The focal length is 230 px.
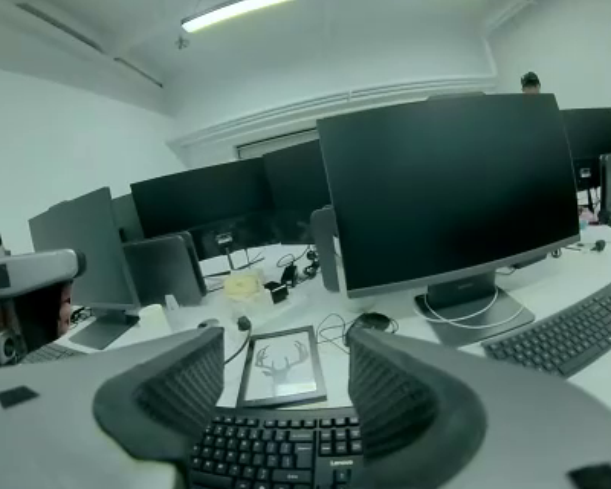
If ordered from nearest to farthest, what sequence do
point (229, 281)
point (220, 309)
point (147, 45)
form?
1. point (220, 309)
2. point (229, 281)
3. point (147, 45)

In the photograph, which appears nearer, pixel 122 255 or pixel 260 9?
pixel 122 255

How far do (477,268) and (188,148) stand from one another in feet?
12.594

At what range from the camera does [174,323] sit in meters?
0.628

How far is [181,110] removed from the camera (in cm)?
289.3

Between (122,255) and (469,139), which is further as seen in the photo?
(122,255)

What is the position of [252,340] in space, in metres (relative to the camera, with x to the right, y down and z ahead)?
(-0.120, 0.225, 0.520)

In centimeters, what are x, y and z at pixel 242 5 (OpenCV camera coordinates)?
(-55.7, -217.5, 138.5)

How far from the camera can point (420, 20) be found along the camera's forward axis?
2.350m

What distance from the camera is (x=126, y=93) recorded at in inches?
79.44

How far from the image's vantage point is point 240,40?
2.353 metres

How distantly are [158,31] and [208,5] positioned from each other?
660 mm

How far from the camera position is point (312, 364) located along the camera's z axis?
0.425 meters

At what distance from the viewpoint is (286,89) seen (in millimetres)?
2772

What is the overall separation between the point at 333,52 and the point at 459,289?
353.2 centimetres

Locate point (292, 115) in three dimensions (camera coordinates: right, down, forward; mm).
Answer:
(-165, -1782, 2860)

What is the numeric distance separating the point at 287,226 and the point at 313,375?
563 mm

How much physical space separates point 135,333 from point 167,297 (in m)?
0.157

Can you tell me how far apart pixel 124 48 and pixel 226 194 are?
2892 mm

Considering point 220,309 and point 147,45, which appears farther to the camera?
point 147,45

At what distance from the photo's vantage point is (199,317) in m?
0.655

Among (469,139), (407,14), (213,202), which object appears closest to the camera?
(469,139)

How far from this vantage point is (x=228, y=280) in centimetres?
76.9
